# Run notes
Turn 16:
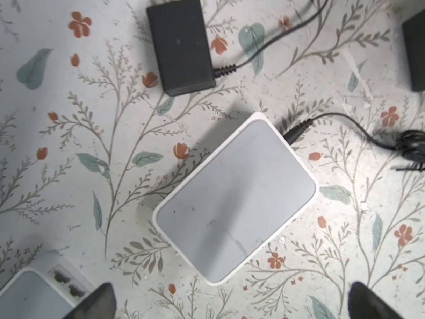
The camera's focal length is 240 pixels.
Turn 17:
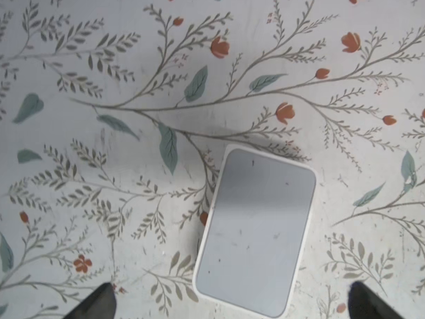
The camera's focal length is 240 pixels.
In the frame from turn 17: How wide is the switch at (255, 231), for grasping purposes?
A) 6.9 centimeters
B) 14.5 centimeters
A
